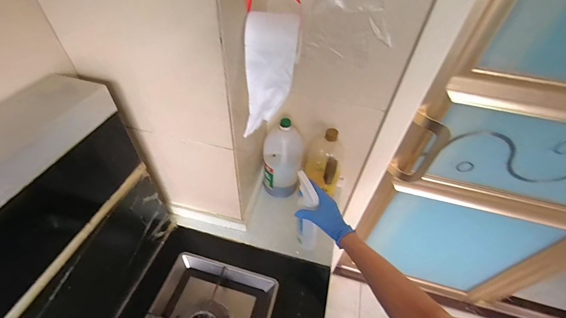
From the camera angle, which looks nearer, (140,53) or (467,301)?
(140,53)

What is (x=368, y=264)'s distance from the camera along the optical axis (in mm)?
524

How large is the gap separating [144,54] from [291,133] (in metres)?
0.396

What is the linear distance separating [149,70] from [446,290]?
1.830m

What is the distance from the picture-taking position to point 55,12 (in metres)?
0.435

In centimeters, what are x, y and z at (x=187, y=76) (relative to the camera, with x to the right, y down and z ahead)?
(-17.5, -15.0, 47.6)

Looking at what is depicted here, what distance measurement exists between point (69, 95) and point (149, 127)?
162 mm

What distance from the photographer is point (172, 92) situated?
509 mm

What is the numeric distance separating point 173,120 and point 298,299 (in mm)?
549

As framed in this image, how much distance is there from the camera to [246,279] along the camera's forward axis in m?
0.714

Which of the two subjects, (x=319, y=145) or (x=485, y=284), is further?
(x=485, y=284)

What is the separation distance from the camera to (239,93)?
524mm

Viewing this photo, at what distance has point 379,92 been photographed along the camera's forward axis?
698 millimetres

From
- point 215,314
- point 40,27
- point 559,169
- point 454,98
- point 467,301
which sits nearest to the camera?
point 40,27

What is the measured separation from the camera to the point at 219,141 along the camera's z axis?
0.561 m

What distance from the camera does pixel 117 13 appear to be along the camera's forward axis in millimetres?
430

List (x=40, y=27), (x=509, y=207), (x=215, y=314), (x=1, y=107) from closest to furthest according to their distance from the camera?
(x=1, y=107) → (x=40, y=27) → (x=215, y=314) → (x=509, y=207)

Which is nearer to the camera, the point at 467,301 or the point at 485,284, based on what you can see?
the point at 485,284

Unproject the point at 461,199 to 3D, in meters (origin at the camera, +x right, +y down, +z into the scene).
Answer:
(0.649, 0.148, 0.946)

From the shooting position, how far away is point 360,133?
82.2 cm

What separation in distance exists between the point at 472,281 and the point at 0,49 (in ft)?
6.375

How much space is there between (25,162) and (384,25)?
2.234ft

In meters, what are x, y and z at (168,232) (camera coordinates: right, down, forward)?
(-0.339, 0.218, 0.770)
